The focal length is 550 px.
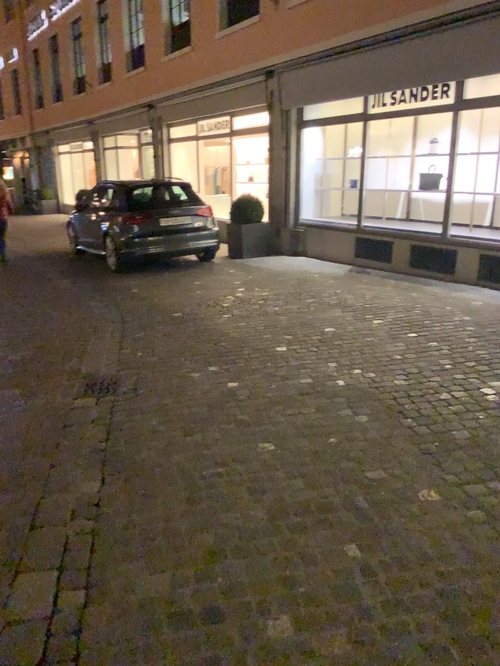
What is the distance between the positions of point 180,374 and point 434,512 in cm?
223

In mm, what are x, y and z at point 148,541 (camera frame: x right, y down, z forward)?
(-401, 861, 2207)

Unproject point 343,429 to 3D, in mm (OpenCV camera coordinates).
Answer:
(533, 583, 3109)

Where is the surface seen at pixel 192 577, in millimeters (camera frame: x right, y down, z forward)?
(-202, 906, 1986)

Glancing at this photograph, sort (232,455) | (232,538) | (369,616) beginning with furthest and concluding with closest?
(232,455), (232,538), (369,616)

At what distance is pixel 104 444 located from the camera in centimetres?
304

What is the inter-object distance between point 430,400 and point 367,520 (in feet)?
4.50

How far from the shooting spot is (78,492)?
258 centimetres

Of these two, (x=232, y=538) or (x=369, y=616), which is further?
(x=232, y=538)

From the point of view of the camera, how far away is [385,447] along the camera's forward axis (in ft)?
9.47

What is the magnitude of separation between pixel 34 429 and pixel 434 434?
2282mm

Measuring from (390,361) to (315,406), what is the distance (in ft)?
3.23

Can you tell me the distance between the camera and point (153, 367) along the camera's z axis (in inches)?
169

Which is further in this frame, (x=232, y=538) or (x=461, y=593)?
(x=232, y=538)

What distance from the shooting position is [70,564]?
6.84ft

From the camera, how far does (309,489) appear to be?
8.28 feet

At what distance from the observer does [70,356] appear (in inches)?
179

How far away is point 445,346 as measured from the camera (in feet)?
14.5

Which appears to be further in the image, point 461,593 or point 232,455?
point 232,455

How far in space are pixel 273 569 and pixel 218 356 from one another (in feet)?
8.41

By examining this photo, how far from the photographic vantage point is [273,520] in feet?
7.55

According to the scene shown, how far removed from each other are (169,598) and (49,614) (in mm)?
397

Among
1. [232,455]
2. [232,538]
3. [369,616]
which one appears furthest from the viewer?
[232,455]
